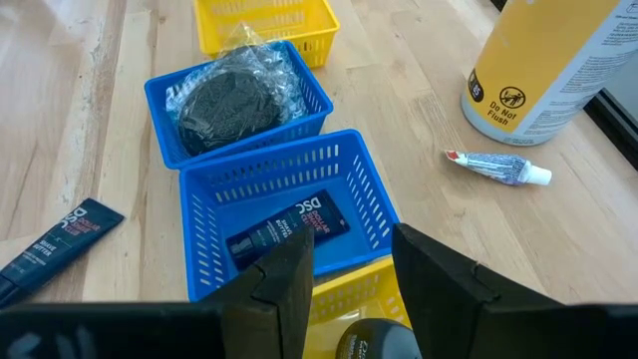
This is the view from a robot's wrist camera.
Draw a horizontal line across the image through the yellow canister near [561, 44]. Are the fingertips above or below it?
In the image, the fingertips are below the yellow canister near [561, 44].

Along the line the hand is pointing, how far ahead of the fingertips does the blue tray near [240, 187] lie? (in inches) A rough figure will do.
About 7 inches.

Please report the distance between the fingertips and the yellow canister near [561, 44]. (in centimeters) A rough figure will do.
I estimate 25 centimeters.

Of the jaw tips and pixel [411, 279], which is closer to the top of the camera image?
The jaw tips are nearer the top of the camera image than pixel [411, 279].

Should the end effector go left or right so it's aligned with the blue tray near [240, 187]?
Confirmed: left.

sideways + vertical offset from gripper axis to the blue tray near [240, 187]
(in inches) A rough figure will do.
The gripper should go 3 inches left and 2 inches down.

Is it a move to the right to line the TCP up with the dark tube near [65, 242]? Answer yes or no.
no

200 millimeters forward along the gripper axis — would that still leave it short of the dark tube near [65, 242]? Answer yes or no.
no

